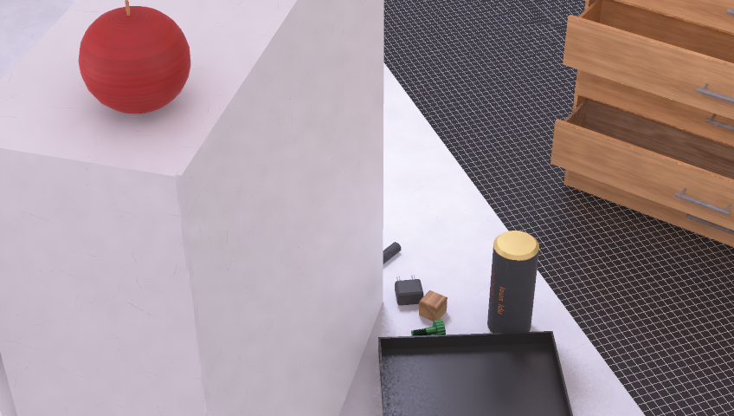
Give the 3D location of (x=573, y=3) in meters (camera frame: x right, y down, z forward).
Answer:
(0.694, -0.685, 4.039)

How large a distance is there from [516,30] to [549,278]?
121.6cm

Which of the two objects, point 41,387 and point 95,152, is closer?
point 95,152

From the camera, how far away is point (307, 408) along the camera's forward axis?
3.966ft

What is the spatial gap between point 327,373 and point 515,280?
26.1 centimetres

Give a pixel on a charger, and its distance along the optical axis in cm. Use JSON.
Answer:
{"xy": [408, 291], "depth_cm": 149.4}

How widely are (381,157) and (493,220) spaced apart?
1.066ft

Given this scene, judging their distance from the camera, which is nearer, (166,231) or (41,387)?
(166,231)

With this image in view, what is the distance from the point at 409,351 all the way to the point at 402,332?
1.45 inches

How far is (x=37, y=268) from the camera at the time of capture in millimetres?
856

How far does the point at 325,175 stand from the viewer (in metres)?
1.13

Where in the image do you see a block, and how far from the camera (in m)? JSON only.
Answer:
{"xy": [433, 306], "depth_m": 1.467}

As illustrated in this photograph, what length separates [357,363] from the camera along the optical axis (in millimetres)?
1415

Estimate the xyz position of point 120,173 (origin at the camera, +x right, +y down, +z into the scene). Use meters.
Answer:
(-0.160, -0.022, 0.780)

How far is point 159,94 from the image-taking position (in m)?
0.80

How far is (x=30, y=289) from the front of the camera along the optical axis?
873 millimetres

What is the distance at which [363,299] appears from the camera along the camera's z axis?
139.1 centimetres

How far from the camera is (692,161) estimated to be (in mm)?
3011

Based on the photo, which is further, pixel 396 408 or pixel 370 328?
pixel 370 328
